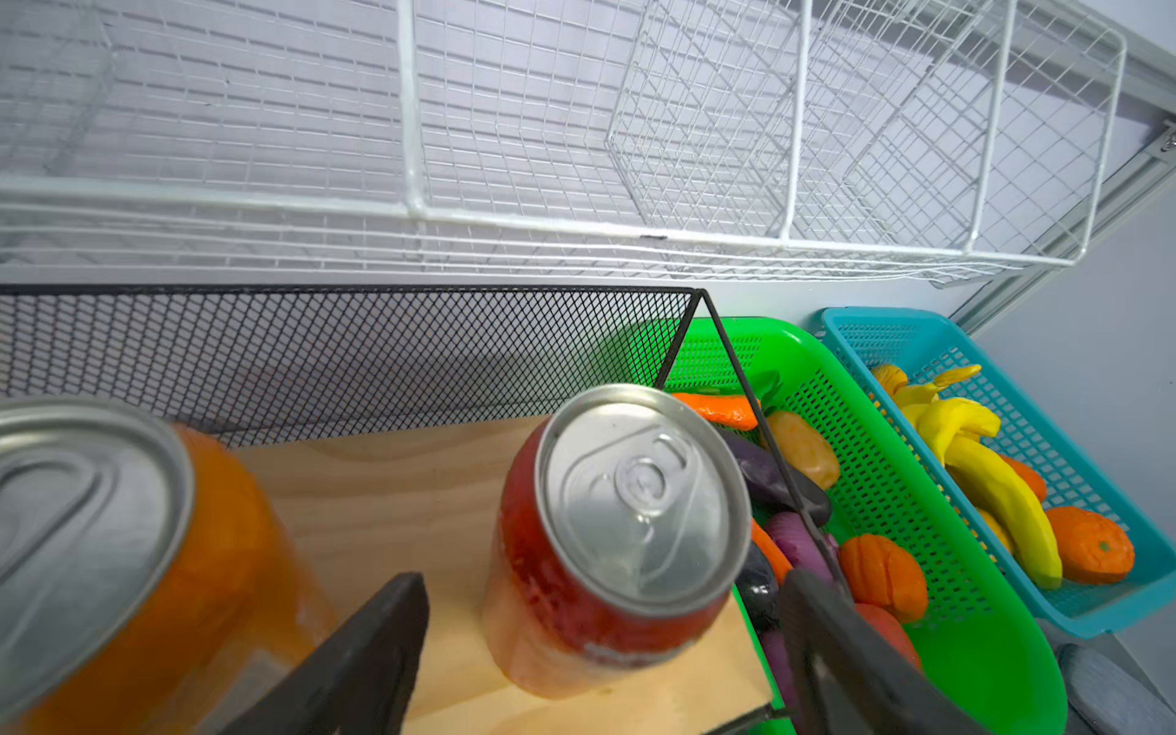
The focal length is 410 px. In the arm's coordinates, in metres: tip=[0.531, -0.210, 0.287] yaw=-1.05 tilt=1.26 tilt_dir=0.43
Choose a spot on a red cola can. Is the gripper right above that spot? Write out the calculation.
Red cola can: at (611, 541)
Spot straight below the gripper: (590, 599)
Offset right in the picture ~ 0.000 m
Offset up in the picture ~ 0.006 m
Picture right, in the arm's axes = (cos(yaw), sin(yaw)) = (cos(-1.05), sin(-1.05)) = (0.498, -0.867)
Picture up, in the arm's axes = (-sin(yaw), cos(yaw)) = (0.867, 0.498)
Move = offset right * picture right + offset up * picture up = 0.000 * (0.498, -0.867) + 0.006 * (0.867, 0.498) = (0.005, 0.003) m
Target = tip + move = (0.531, -0.210) + (0.005, 0.003) = (0.536, -0.207) m
Distance to move = sqrt(0.005**2 + 0.003**2) = 0.006 m
Lined up (within 0.02 m)? 0.006 < 0.02, so yes
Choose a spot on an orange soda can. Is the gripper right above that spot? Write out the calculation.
Orange soda can: at (127, 559)
Spot straight below the gripper: (590, 599)
Offset right in the picture ~ -0.082 m
Offset up in the picture ~ -0.004 m
Picture right, in the arm's axes = (cos(yaw), sin(yaw)) = (cos(-1.05), sin(-1.05)) = (0.498, -0.867)
Picture up, in the arm's axes = (-sin(yaw), cos(yaw)) = (0.867, 0.498)
Move = offset right * picture right + offset up * picture up = -0.082 * (0.498, -0.867) + (-0.004) * (0.867, 0.498) = (-0.044, 0.069) m
Target = tip + move = (0.531, -0.210) + (-0.044, 0.069) = (0.487, -0.141) m
Distance to move = sqrt((-0.044)**2 + 0.069**2) = 0.082 m
Lined up (within 0.02 m)? 0.082 >= 0.02, so no
